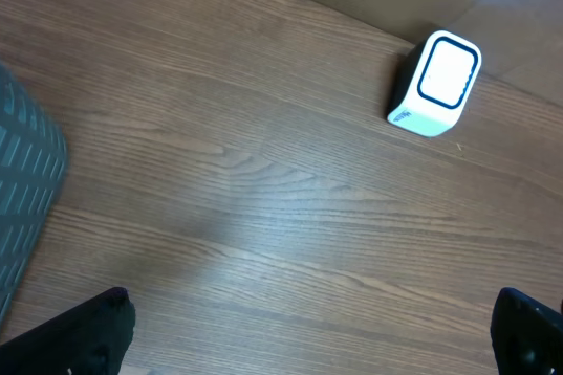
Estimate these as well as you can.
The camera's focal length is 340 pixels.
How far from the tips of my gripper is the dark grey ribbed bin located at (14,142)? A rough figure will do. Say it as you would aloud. twenty-six centimetres
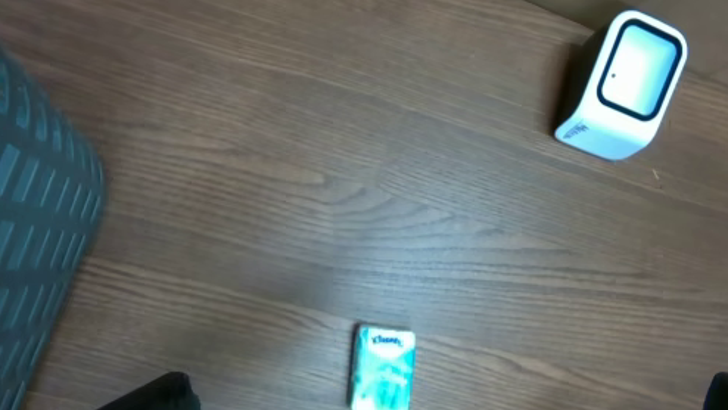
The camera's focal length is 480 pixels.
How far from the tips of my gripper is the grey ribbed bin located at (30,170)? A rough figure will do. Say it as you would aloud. twenty-six centimetres
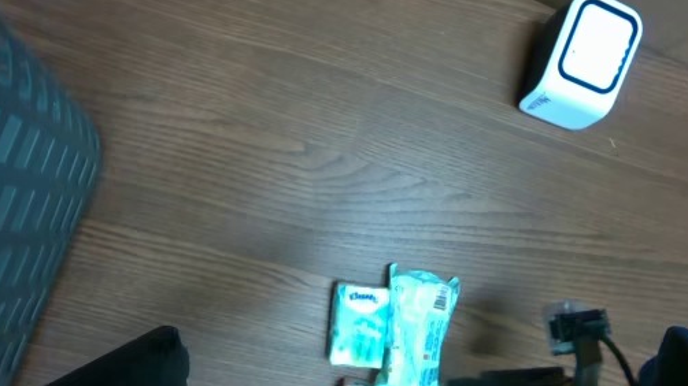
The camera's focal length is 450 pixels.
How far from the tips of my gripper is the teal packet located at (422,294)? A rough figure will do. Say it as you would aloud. thirty-six centimetres
